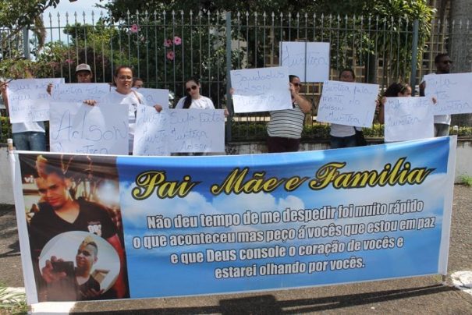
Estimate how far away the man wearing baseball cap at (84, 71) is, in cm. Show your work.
Edges: (83, 63), (83, 83)
True span ≈ 21.6 cm
Span in pixels = 83 - 63 = 20 px
Focal length ≈ 430 px
Depth = focal length · true span / span in pixels = 430 · 21.6 / 20 = 464.4 cm
